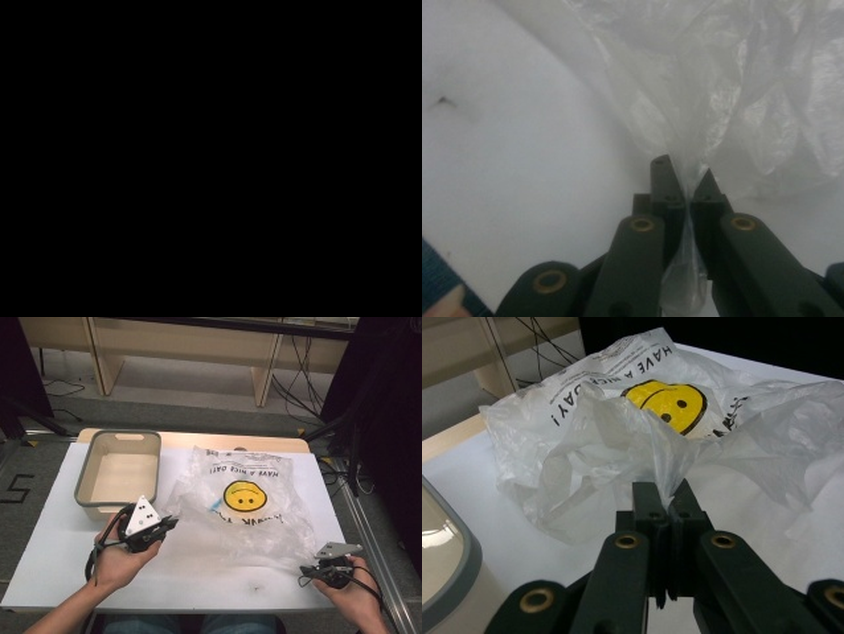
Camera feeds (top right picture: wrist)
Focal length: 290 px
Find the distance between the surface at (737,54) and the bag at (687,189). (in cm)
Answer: 10.7 centimeters or so.
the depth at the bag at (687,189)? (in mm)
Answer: It's 89 millimeters away.
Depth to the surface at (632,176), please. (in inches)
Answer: Roughly 5.4 inches.
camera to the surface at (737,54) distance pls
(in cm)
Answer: I'd estimate 15.9 centimeters.
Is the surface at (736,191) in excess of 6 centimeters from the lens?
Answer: yes
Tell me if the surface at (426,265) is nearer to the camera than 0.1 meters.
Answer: no
